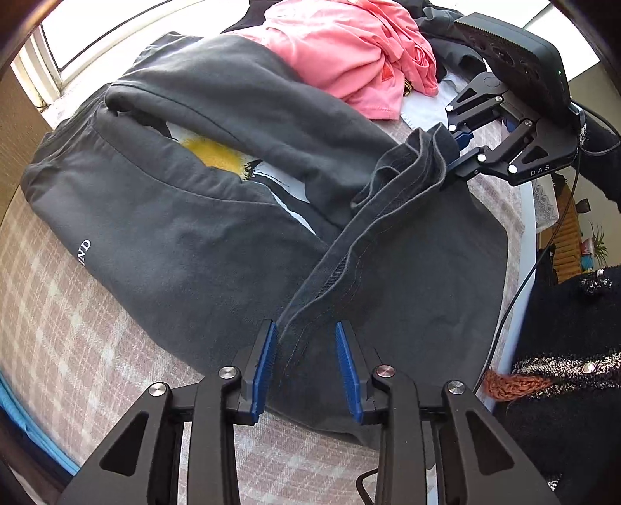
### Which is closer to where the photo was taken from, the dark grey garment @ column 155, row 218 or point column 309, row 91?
The nearer one is the dark grey garment @ column 155, row 218.

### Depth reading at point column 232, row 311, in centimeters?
About 12.4 centimeters from the camera.

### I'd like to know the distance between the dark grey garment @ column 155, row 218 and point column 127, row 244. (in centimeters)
About 2.5 centimeters.

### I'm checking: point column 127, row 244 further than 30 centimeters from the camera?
no

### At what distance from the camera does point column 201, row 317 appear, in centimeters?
I'd say 11.9 centimeters.

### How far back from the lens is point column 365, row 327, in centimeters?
Around 14.4 centimeters.

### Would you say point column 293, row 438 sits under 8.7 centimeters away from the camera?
no

